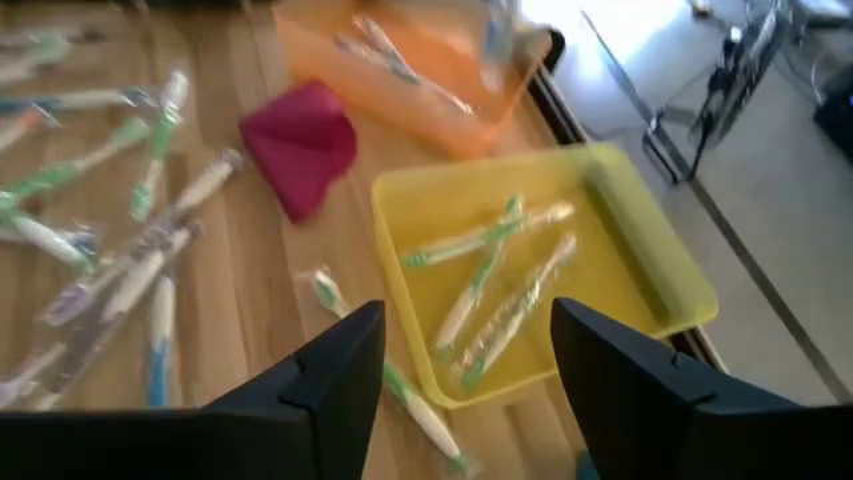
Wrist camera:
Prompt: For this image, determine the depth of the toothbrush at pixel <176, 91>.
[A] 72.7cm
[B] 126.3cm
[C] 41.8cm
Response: C

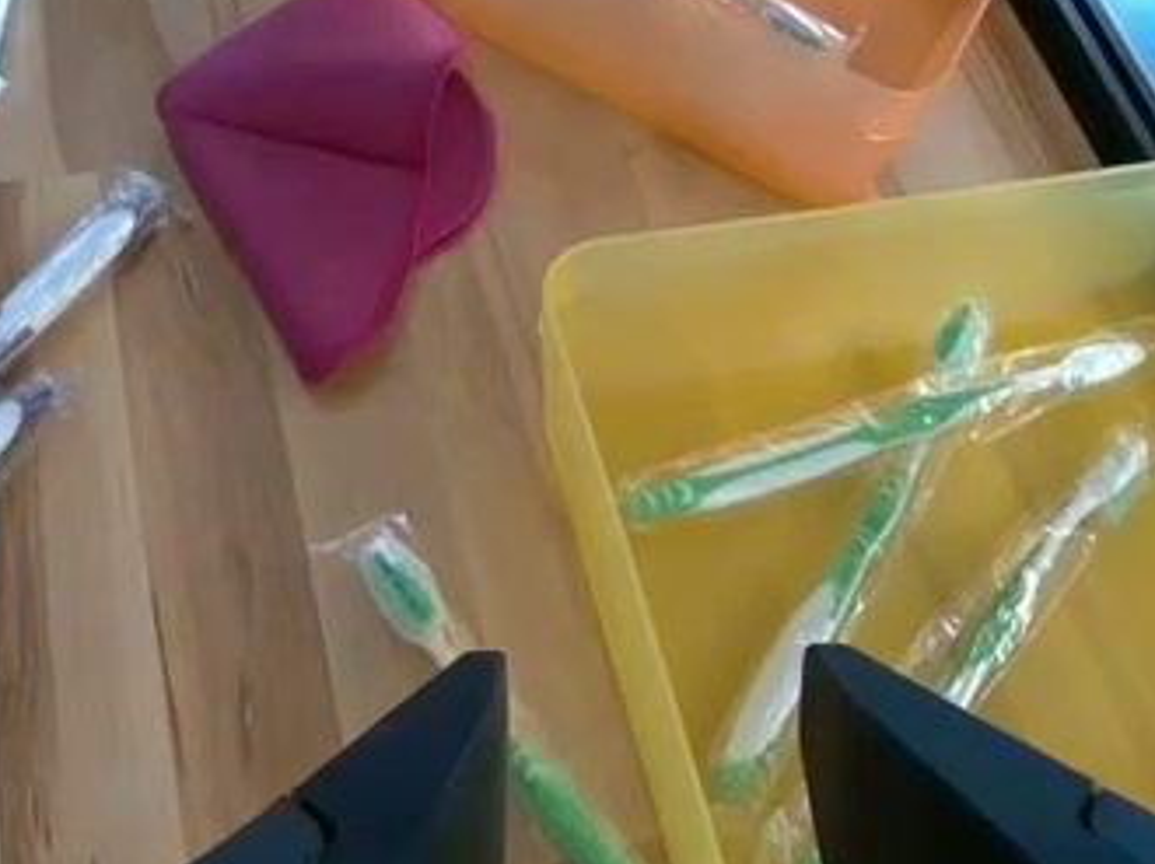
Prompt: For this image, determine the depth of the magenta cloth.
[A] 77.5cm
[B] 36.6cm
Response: B

